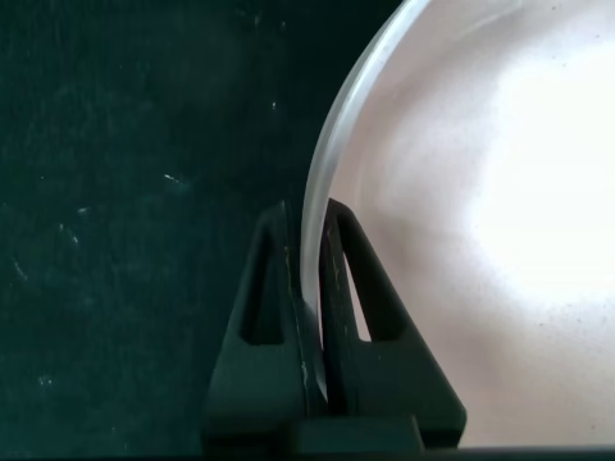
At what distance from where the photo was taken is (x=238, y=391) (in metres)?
0.070

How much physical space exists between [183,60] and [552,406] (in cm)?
17.2

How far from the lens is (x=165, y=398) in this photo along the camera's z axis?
0.152 m

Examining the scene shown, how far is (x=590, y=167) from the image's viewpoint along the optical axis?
0.461ft

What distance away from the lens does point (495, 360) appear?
0.497ft

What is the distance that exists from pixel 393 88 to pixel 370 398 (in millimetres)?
89

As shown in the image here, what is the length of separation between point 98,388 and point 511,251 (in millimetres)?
155

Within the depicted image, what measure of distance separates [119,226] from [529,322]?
14.7 centimetres

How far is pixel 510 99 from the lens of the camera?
5.16 inches

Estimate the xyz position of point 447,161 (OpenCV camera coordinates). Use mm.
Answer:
(44, -22, 134)

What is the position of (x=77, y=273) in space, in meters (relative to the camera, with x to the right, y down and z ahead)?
(-0.081, 0.015, 0.138)

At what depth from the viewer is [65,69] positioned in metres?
0.122

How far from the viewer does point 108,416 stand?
0.149 m

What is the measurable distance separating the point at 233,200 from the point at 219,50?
1.88 inches

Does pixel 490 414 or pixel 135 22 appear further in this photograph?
pixel 490 414

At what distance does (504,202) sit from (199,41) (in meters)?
0.110

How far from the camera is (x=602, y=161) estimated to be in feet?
0.460

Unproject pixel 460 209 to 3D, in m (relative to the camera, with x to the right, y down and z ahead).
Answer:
(0.049, -0.007, 0.139)

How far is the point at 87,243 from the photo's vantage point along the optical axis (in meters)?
0.136
